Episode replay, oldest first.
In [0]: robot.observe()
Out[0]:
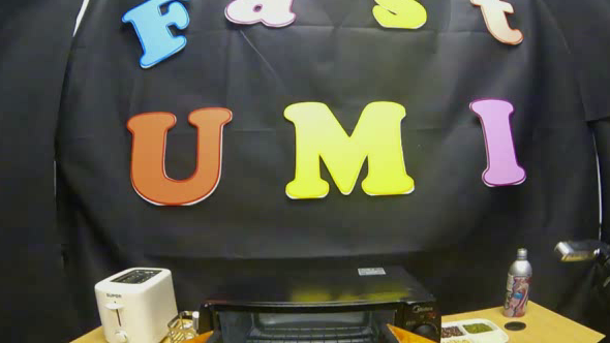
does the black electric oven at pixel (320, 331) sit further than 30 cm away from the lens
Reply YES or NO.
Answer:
YES
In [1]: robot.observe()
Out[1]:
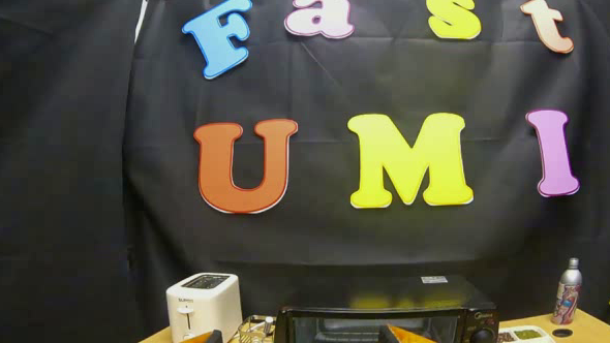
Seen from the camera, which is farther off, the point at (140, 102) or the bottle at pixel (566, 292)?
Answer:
The point at (140, 102), by depth.
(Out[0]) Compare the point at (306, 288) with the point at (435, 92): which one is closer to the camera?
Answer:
The point at (306, 288), I think.
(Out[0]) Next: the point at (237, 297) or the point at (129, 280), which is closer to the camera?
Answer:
The point at (237, 297) sits closer.
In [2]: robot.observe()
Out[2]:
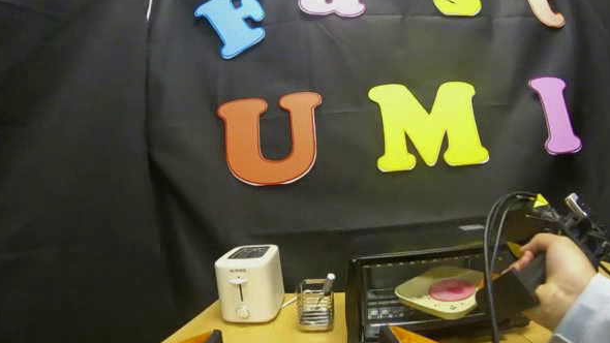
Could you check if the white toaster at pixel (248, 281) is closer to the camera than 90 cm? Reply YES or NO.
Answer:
YES
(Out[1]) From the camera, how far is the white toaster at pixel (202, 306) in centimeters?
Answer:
That's 56.0 cm.
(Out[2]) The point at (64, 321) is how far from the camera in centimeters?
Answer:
Looks like 60.6 cm.
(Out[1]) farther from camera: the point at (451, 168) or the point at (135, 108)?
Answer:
The point at (135, 108) is more distant.
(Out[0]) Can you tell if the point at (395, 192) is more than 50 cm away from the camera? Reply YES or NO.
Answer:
YES
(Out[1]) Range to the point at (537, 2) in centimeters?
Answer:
Around 81.8 cm.
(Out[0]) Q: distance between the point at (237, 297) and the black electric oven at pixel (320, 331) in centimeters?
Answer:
It comes to 21.8 cm.
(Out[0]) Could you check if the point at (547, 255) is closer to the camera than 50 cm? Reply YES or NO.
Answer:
NO
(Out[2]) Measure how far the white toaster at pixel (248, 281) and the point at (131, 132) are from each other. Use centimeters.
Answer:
Around 67.3 cm.
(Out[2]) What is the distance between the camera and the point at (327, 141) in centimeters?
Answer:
The point at (327, 141) sits about 91.6 cm away.
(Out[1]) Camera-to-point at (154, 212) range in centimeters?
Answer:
Looks like 92.4 cm.
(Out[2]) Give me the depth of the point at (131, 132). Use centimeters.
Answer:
94.1 cm from the camera.
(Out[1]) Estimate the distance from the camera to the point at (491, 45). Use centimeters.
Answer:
Around 83.5 cm.
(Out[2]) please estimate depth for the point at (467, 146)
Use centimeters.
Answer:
It's 85.1 cm away.
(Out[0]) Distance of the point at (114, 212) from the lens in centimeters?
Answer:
Maybe 80.6 cm.
